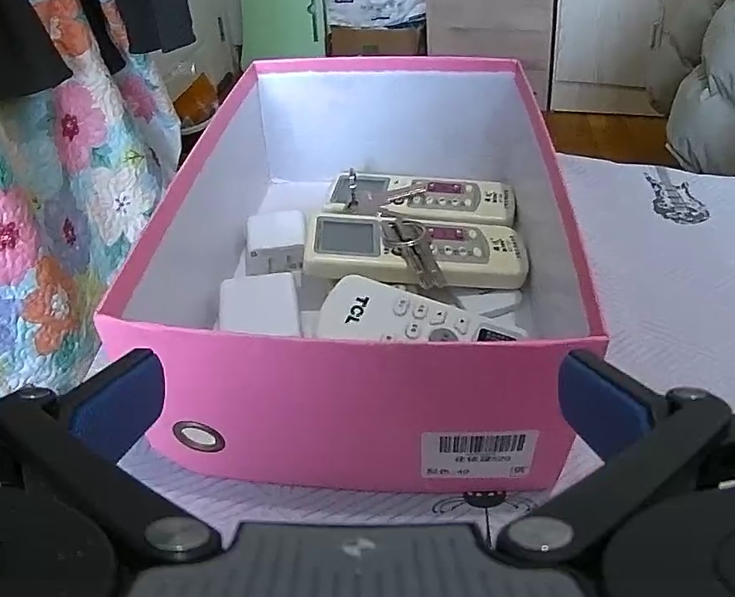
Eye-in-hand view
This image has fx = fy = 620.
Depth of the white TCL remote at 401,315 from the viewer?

around 340 mm

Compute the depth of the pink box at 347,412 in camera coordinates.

around 255 mm

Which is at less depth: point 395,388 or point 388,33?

point 395,388

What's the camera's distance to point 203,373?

around 247 mm

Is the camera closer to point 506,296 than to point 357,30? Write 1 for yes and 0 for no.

1

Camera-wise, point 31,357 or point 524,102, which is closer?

point 524,102

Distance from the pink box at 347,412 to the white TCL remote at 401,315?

around 98 mm

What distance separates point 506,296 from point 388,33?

around 2019 mm

